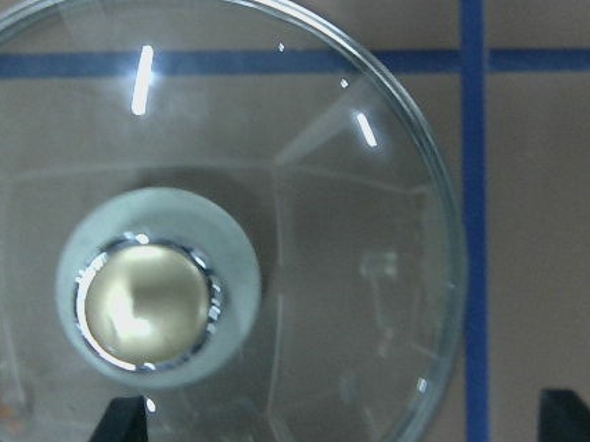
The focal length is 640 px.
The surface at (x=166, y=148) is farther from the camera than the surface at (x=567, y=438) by 0.119m.
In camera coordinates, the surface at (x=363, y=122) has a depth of 0.259m.
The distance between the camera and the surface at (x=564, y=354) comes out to 0.276m.
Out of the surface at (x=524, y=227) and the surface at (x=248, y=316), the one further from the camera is the surface at (x=524, y=227).
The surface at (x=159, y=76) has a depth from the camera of 0.250m.
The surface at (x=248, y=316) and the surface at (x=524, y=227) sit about 0.124m from each other.
